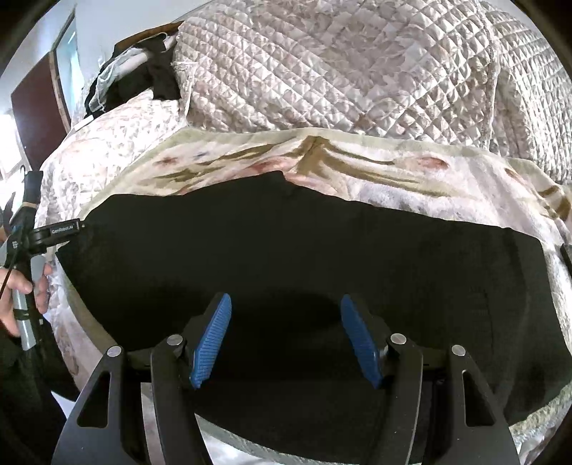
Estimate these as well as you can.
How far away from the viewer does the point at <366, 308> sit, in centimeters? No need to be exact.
The point at <366, 308> sits about 10 cm away.

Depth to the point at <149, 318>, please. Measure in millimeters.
Maybe 141 mm.

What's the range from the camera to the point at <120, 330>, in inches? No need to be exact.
Its depth is about 5 in.

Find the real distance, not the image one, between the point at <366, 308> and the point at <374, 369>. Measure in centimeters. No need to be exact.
Approximately 4 cm.

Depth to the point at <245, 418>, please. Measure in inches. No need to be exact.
It's roughly 4 in from the lens.

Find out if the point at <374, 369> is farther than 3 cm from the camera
yes

